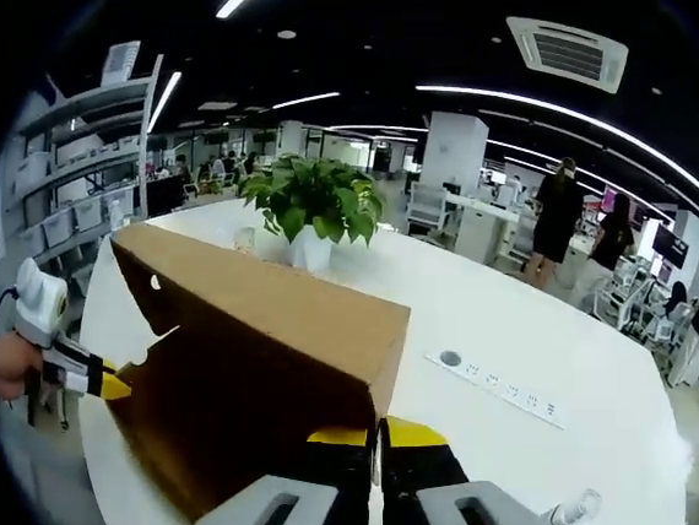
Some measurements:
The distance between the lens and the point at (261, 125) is 5.67 m.
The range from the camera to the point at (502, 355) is 0.43 m.
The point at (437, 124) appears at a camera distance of 4.80 m.
